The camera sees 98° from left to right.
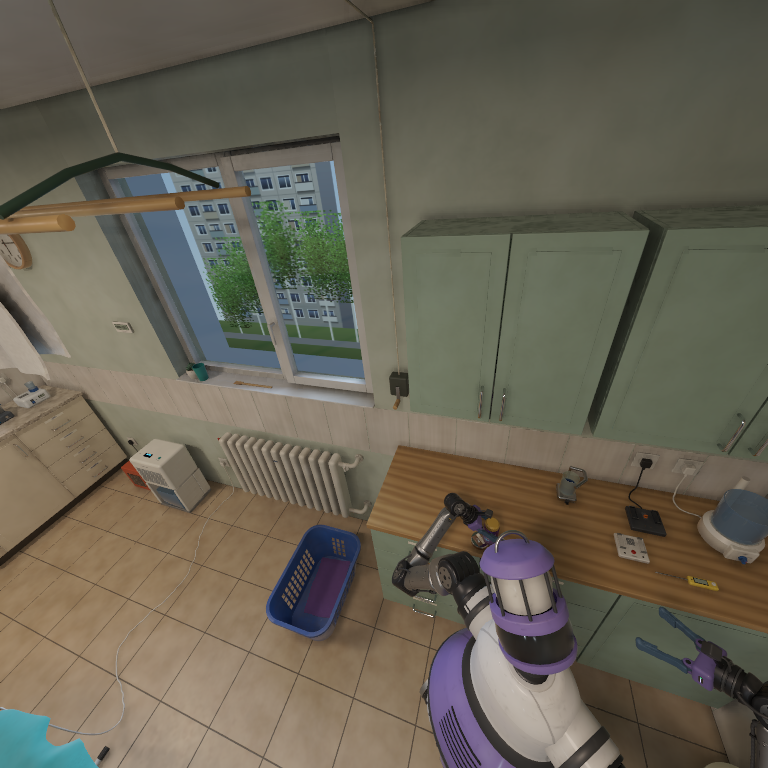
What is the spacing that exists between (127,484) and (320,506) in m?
1.974

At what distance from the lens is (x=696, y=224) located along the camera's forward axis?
0.787 meters

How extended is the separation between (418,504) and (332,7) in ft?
5.649

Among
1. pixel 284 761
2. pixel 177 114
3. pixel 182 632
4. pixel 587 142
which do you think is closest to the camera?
pixel 587 142

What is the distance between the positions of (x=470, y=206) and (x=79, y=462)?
3521 mm

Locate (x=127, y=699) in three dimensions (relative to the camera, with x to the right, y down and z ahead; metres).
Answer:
(-1.344, 1.653, 1.733)

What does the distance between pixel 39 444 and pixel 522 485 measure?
3.407 meters

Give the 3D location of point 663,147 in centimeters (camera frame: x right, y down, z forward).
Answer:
(76.0, -64.3, 89.9)

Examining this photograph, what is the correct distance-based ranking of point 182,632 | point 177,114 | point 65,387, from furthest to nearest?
1. point 65,387
2. point 182,632
3. point 177,114

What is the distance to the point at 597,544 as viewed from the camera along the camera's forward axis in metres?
1.332

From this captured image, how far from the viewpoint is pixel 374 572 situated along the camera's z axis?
215.5 cm

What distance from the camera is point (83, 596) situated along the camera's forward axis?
2.194 m

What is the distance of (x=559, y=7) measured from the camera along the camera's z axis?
2.694ft

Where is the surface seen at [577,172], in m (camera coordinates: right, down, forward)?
(0.576, -0.629, 0.984)

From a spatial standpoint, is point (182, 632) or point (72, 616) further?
point (72, 616)

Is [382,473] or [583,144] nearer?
[583,144]

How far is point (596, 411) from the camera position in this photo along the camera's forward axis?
1.126m

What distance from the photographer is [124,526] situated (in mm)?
2617

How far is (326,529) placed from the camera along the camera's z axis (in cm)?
215.6

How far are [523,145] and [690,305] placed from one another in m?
0.645

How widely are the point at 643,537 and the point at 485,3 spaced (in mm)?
1852

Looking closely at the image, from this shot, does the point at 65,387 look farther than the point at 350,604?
Yes

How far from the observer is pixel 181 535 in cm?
250.6
